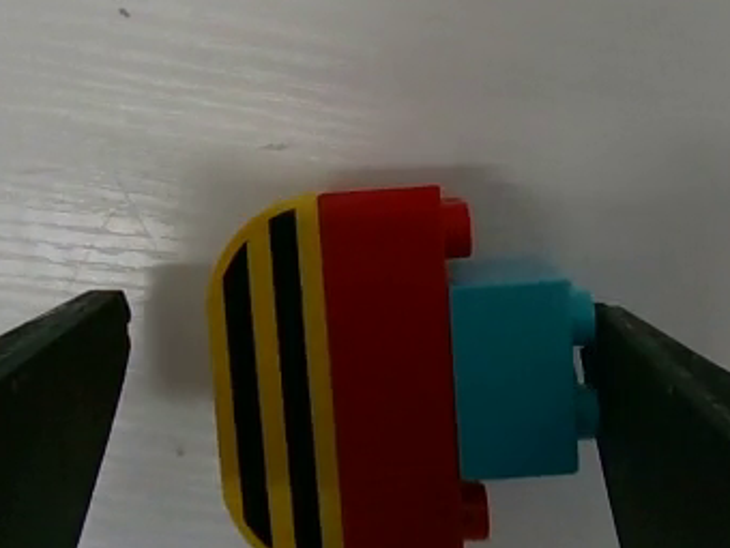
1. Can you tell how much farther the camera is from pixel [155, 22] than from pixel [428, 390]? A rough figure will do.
Around 26 millimeters, I think.
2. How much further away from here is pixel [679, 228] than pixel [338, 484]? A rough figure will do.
Something like 24 millimeters.
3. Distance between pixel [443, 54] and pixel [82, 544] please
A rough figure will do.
It comes to 121 millimeters.
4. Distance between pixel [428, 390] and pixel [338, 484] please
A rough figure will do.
roughly 21 millimeters
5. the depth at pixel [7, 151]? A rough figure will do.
Roughly 164 millimeters.
